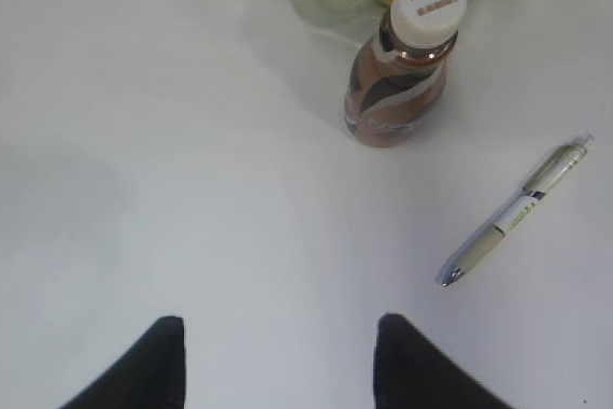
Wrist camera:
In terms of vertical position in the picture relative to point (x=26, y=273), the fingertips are further down.
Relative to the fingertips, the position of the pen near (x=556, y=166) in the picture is higher.
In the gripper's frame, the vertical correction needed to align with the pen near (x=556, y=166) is 3.0 cm down.
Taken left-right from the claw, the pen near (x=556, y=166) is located 19.7 cm right.
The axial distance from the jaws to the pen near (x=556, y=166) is 26.2 cm.
